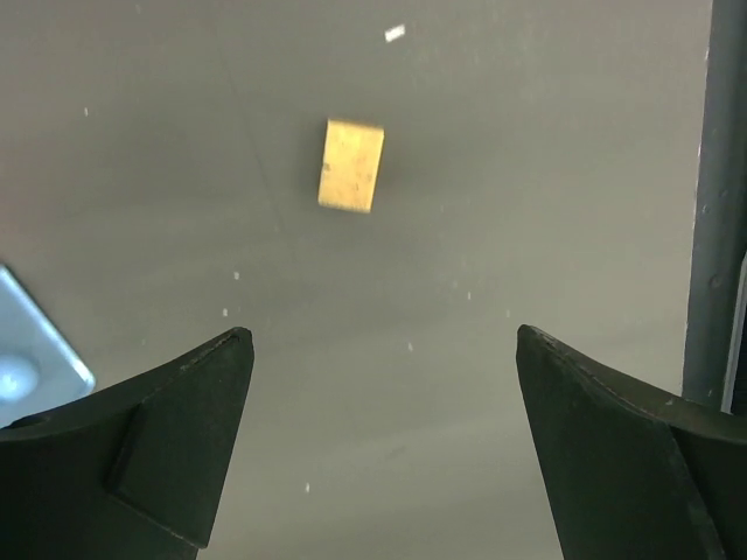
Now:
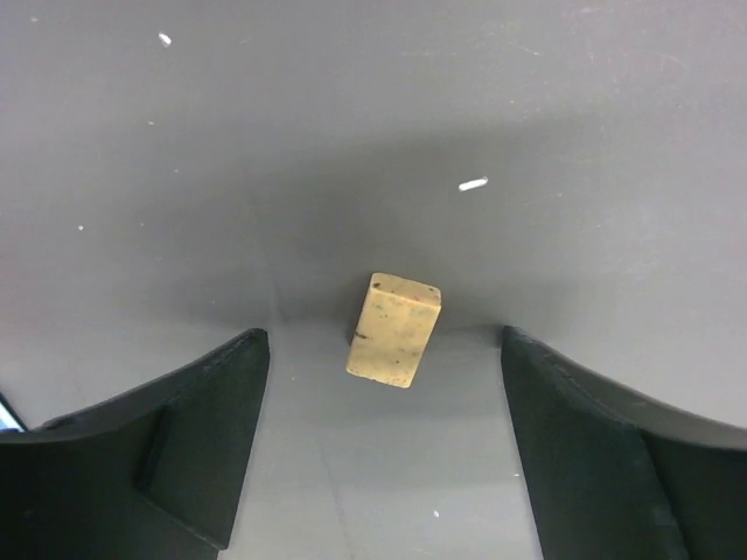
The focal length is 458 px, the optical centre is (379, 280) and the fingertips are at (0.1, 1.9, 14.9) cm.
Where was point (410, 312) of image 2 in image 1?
[360, 139]
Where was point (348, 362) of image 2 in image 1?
[319, 193]
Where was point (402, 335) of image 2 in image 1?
[357, 160]
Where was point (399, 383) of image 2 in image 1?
[361, 205]
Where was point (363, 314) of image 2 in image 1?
[325, 150]
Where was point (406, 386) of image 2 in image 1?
[368, 209]
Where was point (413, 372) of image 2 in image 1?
[371, 194]
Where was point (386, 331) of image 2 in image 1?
[344, 158]
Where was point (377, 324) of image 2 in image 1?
[337, 154]
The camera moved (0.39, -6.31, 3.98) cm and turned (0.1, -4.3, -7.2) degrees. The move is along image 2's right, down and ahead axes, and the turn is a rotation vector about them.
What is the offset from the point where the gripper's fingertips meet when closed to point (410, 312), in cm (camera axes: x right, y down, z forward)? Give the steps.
Same point in image 1: (360, 139)
Lens distortion: small
Corrected for the turn = (360, 139) rotated by (-0.1, 4.3, 7.2) degrees = (412, 141)
Parallax in y = 141 - 312 = -171 px
Pixels from centre = 141 - 280 = -139 px
Depth = (focal length · move down - pixels from centre · move ahead) / parallax = (458 · (-6.31) - (-139) · 3.98) / (-171) = (-2889.98 - (-553.22)) / (-171) = -2336.76 / (-171) = 13.7 cm
Right of the camera = (x - centre x) · depth / focal length = (410 - 379) · 13.7 / 458 = 0.9 cm
Down from the camera = (y - centre y) · depth / focal length = (312 - 280) · 13.7 / 458 = 1.0 cm
From the fingertips = (right, down, depth) - fingertips = (0.9, 1.0, 13.7) - (0.1, 1.9, 14.9) = (0.8, -0.9, -1.2) cm
Would the fingertips close on that exact spot? maybe
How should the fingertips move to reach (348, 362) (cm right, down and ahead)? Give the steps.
Same point in image 1: (319, 193)
Lens distortion: small
Corrected for the turn = (319, 193) rotated by (-0.1, 4.3, 7.2) degrees = (365, 190)
Parallax in y = 190 - 362 = -172 px
Pixels from centre = 190 - 280 = -90 px
Depth = (focal length · move down - pixels from centre · move ahead) / parallax = (458 · (-6.31) - (-90) · 3.98) / (-172) = (-2889.98 - (-358.2)) / (-172) = -2531.78 / (-172) = 14.7 cm
Right of the camera = (x - centre x) · depth / focal length = (348 - 379) · 14.7 / 458 = -1.0 cm
Down from the camera = (y - centre y) · depth / focal length = (362 - 280) · 14.7 / 458 = 2.6 cm
From the fingertips = (right, down, depth) - fingertips = (-1.0, 2.6, 14.7) - (0.1, 1.9, 14.9) = (-1.1, 0.7, -0.2) cm
Would the fingertips close on that exact spot? yes
